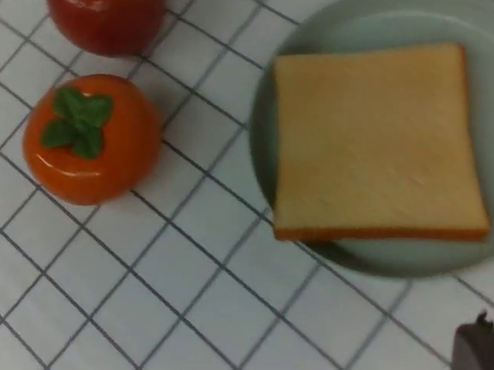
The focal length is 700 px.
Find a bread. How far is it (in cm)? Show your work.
Position in the image: (377, 181)
Edge pixels: (279, 141), (471, 142)
Apparent size = √((471 - 279)² + (142 - 141)²) = 192 px
Real size ≈ 11.0 cm
Distance = focal length × real size / apparent size = 700 × 11.0 / 192 = 40.1 cm
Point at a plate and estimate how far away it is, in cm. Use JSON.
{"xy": [401, 15], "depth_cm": 46.2}
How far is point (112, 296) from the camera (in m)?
0.460
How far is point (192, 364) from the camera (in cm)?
42.9
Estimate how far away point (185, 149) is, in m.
0.482
